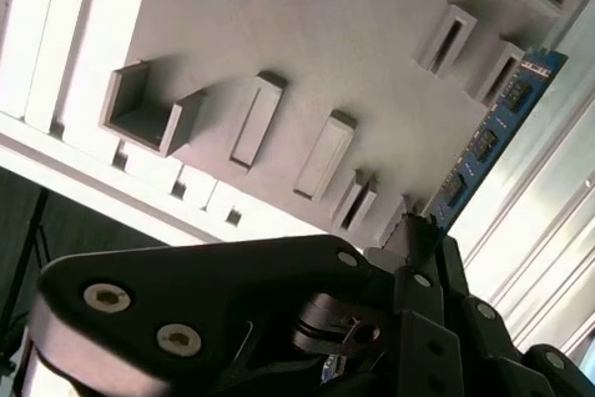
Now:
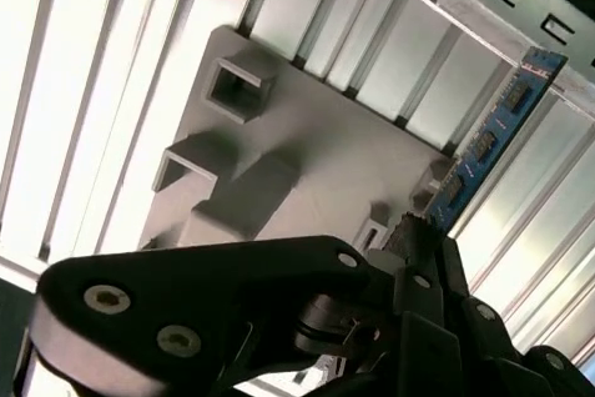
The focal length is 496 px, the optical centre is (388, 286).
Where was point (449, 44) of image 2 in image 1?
out of view
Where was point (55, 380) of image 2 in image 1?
on the gripper
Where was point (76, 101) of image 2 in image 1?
out of view
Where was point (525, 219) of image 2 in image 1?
out of view
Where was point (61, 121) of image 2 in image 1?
out of view
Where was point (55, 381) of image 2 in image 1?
on the gripper
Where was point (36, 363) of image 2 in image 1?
on the gripper
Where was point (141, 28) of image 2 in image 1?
out of view
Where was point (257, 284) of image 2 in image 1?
on the gripper
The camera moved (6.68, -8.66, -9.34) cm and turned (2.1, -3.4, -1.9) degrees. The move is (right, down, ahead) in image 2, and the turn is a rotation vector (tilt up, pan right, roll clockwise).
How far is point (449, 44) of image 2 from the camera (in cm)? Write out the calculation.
Match in image 1: out of view, so can't triangulate
Estimated depth ~ 32.2 cm
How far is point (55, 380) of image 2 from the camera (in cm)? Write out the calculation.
Match in image 1: it moves with the camera, so can't triangulate
Estimated depth ~ 7.3 cm
